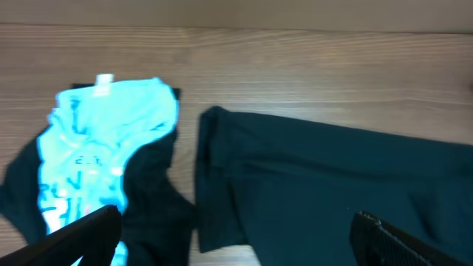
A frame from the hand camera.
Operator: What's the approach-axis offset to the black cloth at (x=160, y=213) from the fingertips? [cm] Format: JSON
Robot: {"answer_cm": 24.1}
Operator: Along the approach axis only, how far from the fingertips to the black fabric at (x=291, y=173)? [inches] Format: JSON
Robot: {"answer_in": 12.0}
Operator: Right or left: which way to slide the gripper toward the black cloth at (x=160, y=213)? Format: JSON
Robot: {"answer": "left"}
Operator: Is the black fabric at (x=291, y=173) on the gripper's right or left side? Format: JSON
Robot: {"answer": "right"}
